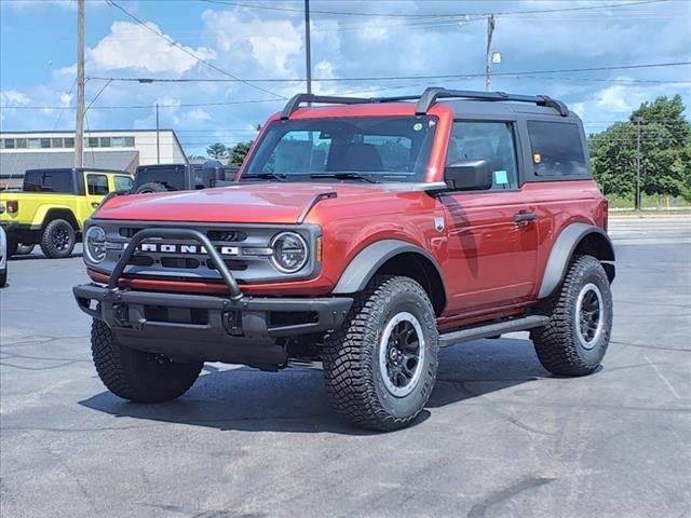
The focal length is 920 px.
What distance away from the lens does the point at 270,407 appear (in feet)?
20.2

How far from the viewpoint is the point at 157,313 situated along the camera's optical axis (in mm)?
5254

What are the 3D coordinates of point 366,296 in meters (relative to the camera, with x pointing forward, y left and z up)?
(5.27, -0.12, -0.21)

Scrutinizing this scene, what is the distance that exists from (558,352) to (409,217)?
2029 mm

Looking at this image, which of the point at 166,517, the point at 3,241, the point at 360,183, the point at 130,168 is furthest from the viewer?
the point at 130,168

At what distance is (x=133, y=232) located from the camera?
5434 mm

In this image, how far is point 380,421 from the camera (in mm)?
5297

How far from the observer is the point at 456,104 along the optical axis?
655 cm

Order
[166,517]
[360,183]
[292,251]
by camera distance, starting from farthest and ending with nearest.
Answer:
[360,183] → [292,251] → [166,517]

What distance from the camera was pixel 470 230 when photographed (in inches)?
239

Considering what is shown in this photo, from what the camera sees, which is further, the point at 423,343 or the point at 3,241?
the point at 3,241

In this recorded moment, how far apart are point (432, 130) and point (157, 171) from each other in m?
16.0

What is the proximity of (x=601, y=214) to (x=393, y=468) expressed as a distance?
370cm

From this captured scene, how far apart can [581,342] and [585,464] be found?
2353 millimetres

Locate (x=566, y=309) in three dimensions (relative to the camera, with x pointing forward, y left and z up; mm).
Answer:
(6918, -1658, -377)

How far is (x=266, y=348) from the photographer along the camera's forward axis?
506 centimetres

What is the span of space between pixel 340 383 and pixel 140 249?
139 centimetres

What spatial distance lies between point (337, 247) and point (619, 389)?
9.11 ft

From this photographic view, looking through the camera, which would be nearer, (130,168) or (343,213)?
(343,213)

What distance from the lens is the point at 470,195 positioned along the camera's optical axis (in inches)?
245

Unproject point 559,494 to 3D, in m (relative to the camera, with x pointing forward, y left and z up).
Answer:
(4.32, -1.01, -1.11)

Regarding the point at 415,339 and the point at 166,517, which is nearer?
the point at 166,517

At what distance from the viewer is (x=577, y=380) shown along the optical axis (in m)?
7.00
